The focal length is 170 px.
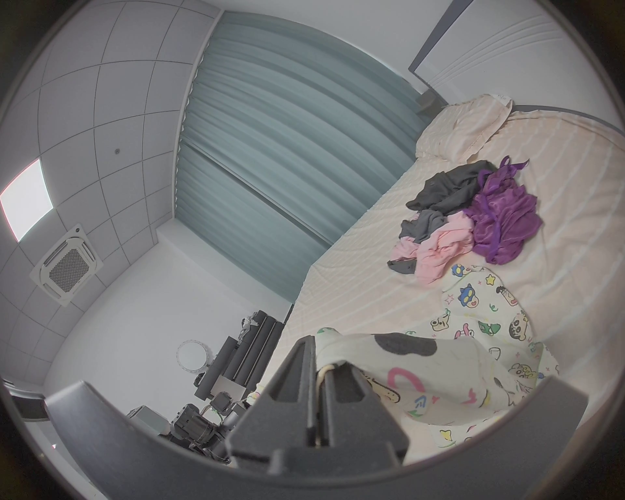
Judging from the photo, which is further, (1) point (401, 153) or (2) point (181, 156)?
(2) point (181, 156)

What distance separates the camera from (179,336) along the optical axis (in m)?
2.061

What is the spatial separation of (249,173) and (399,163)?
1.571 meters

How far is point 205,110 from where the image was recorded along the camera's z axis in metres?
1.416

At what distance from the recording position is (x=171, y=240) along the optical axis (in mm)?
2471

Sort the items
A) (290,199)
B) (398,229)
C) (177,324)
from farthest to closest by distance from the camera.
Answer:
(177,324) → (290,199) → (398,229)

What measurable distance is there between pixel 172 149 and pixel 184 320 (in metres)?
2.639

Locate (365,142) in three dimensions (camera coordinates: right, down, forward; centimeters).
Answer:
(47.3, -94.7, 127.9)

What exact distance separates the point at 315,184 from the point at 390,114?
0.976 meters

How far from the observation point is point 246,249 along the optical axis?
2532mm

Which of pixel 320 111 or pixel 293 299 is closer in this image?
pixel 320 111

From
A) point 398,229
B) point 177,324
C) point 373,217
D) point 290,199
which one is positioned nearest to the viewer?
point 398,229

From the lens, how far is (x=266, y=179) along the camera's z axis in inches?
69.18

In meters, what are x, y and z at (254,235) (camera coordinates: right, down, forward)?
(-0.807, -0.211, 2.299)

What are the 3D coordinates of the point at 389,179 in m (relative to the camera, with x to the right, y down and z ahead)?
(0.721, -0.654, 1.400)

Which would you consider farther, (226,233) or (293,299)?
(293,299)

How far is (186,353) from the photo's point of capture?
6.436 ft

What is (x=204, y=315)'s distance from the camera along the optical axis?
97.40 inches

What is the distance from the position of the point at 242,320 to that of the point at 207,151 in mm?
2705

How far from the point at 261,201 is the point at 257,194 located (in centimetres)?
8.9

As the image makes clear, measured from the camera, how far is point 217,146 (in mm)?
1659

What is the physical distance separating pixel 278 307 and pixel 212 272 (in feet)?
4.286

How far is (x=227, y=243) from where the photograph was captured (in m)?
2.606
